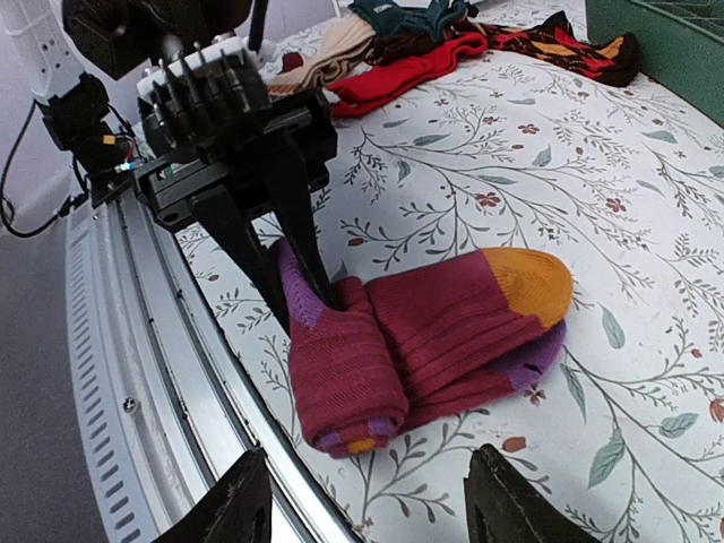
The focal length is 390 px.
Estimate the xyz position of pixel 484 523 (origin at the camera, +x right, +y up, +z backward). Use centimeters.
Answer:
(3.1, -6.4, -8.0)

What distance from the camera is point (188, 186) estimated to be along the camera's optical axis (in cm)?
15.2

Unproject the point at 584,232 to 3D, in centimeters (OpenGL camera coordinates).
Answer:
(13.3, 2.2, -20.6)

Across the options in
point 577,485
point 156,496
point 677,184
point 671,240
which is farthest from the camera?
point 677,184

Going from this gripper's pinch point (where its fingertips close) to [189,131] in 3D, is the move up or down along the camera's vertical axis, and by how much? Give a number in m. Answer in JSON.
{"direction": "up", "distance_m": 0.087}

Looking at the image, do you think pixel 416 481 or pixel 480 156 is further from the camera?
pixel 480 156

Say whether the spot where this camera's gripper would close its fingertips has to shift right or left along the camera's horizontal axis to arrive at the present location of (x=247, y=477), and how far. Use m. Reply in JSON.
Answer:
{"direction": "left", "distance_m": 0.028}

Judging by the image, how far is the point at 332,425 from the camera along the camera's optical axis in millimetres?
136

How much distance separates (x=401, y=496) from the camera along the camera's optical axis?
0.145 metres

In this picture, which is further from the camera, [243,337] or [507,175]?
[507,175]

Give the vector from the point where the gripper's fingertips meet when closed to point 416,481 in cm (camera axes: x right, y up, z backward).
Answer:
(2.1, -3.9, -5.4)

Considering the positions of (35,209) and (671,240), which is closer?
(671,240)

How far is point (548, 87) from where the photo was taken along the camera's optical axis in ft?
1.047

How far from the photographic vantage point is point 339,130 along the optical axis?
341 mm

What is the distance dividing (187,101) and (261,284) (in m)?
0.094

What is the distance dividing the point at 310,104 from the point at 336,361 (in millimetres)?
116

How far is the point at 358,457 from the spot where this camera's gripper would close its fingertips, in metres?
0.075

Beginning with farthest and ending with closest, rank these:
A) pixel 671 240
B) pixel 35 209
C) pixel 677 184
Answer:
pixel 35 209 > pixel 677 184 > pixel 671 240

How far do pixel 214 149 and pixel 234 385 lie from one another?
125 mm

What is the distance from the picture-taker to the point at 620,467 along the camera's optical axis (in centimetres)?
12.5

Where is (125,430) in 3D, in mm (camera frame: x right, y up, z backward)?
(-146, -99, -191)

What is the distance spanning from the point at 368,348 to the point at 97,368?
21.2 centimetres

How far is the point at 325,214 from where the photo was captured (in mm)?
269

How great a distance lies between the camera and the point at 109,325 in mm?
252

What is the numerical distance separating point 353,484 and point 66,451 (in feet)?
0.664

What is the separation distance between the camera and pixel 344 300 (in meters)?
0.184

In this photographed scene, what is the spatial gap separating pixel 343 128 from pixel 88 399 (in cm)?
31.1
